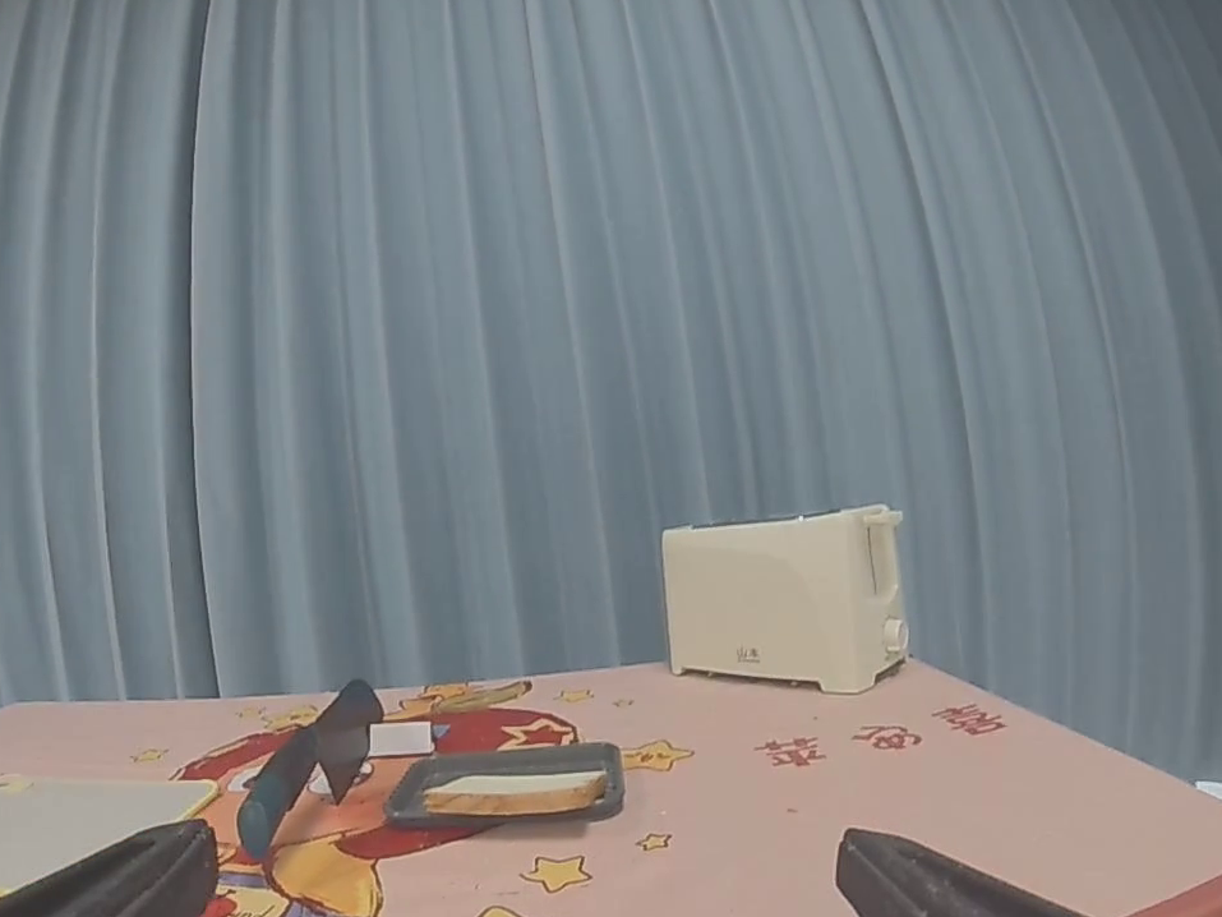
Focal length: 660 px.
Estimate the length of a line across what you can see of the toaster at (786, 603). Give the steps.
Physical span ≈ 23.4 cm
Opposite edges: (667, 612), (901, 596)
Span in pixels = √((901 - 667)² + (612 - 596)²) = 235 px
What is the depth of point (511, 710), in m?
0.64
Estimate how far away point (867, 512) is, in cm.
57.3
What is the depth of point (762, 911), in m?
0.26
